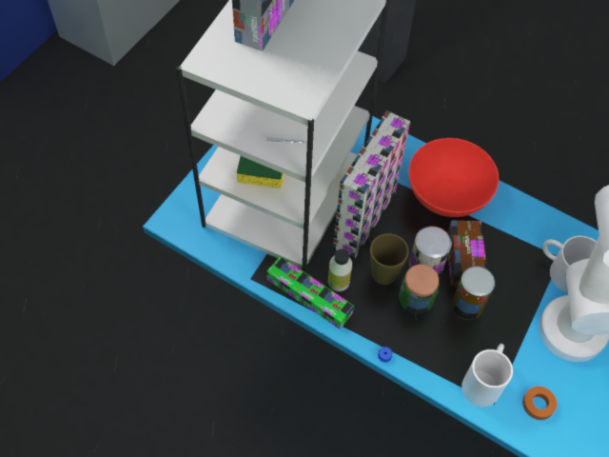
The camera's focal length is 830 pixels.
Q1. Please compare the spot at <170, 67> and the bowl at pixel <453, 177> and say which is nearer to the camera.
A1. The bowl at pixel <453, 177>.

Q2. Distance of the spot at <295, 78> from the lens?
A2. 4.6 ft.

Q3. dist the bowl at pixel <453, 177> to the mug at pixel <490, 374>?
A3. 1.6 ft.

Q4. The mug at pixel <490, 374> and the spot at <542, 49>: which one is nearer to the camera?
A4. The mug at pixel <490, 374>.

Q5. What's the distance from my viewpoint to the can at pixel <431, 248>?
A5. 5.6 ft.

